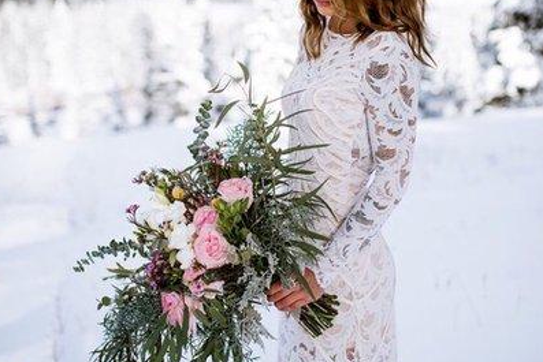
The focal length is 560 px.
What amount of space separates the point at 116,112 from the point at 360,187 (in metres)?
53.2

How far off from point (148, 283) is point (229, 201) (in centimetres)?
49

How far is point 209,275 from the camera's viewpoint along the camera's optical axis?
2.08 metres

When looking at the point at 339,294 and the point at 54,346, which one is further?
the point at 54,346

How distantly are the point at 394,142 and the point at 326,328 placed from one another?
82 cm

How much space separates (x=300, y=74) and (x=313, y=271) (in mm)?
847

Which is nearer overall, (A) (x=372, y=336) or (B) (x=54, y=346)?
(A) (x=372, y=336)

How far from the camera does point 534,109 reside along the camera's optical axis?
16.2 metres

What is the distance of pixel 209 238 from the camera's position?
197cm

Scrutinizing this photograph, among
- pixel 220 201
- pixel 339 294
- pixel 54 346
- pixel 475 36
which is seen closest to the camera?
pixel 220 201

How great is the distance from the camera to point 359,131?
2239 millimetres

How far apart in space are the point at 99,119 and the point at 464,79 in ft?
125

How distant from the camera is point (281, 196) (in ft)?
7.08

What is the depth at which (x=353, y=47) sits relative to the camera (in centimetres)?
223

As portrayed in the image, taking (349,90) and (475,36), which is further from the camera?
(475,36)

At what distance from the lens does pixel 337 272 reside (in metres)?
2.30

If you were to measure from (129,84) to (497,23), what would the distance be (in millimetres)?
58153

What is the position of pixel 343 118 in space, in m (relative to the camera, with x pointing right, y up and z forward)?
(0.29, 0.25, 2.21)

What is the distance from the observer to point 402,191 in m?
2.19

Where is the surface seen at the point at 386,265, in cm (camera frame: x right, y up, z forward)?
(51, -38, 249)

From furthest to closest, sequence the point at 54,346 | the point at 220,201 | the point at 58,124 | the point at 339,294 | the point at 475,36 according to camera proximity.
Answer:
the point at 58,124, the point at 475,36, the point at 54,346, the point at 339,294, the point at 220,201

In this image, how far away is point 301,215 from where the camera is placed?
2.11 m

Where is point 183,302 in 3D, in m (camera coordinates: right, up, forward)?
(-0.31, -0.44, 2.08)
